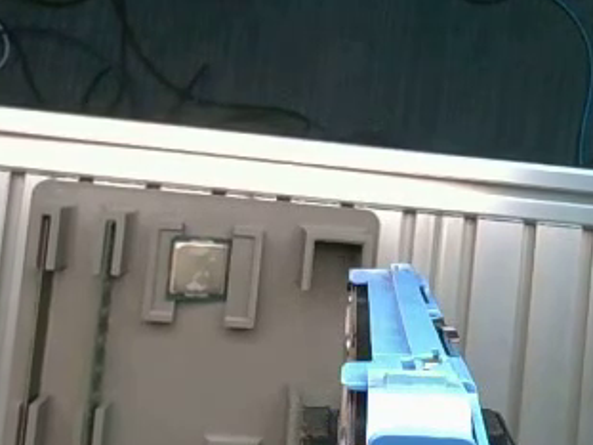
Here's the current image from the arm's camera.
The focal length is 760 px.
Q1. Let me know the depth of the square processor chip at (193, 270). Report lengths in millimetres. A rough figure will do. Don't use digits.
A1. Four hundred fifty-seven millimetres.

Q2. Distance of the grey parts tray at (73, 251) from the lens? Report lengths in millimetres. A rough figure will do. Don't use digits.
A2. Four hundred fifty-eight millimetres.

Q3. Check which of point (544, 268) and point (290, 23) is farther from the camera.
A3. Point (290, 23).

